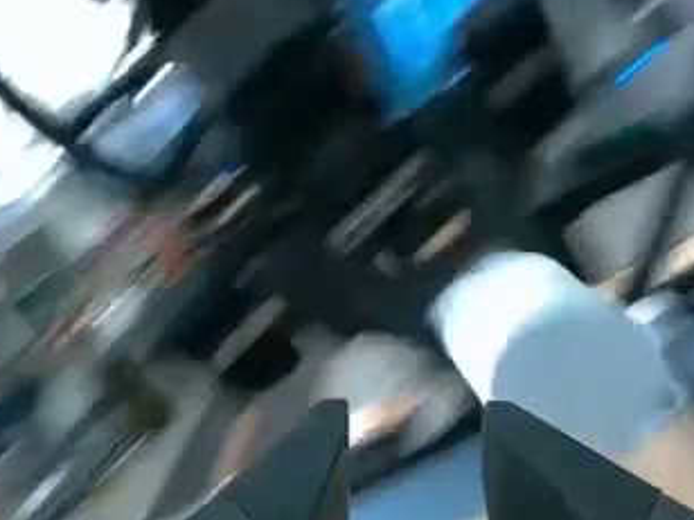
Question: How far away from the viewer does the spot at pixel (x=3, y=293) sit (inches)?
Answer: Approximately 147.7 in.

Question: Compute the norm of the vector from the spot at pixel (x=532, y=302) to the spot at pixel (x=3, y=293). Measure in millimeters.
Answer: Approximately 4027 mm.

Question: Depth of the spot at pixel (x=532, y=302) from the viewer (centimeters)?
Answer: Approximately 16.3 cm.

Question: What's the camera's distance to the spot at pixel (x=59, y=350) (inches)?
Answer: Approximately 152.5 in.

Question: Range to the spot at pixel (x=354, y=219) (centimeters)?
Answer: Approximately 24.2 cm.

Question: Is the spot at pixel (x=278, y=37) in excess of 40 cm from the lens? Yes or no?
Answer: No.

